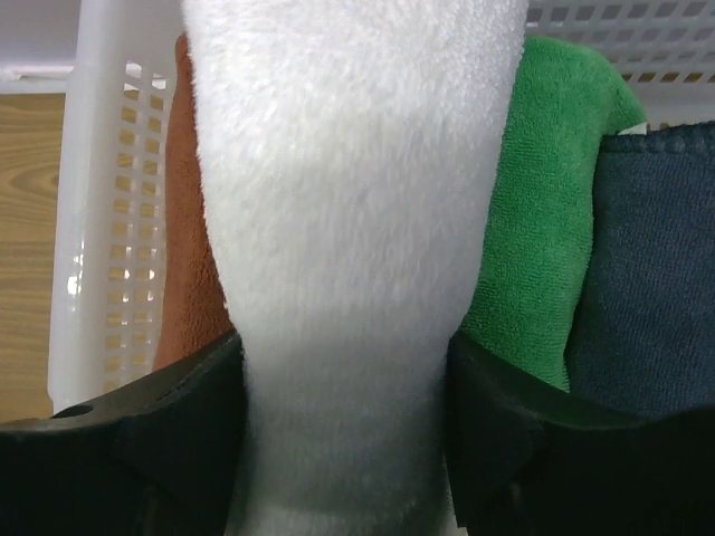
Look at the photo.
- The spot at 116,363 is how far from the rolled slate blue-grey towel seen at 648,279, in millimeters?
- 222 mm
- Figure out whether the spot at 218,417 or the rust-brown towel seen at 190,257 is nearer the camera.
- the spot at 218,417
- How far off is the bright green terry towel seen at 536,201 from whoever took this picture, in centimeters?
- 14.3 cm
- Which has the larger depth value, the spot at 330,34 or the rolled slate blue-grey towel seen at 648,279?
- the rolled slate blue-grey towel seen at 648,279
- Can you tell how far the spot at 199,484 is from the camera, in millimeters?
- 94 mm
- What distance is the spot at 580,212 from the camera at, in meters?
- 0.146 m
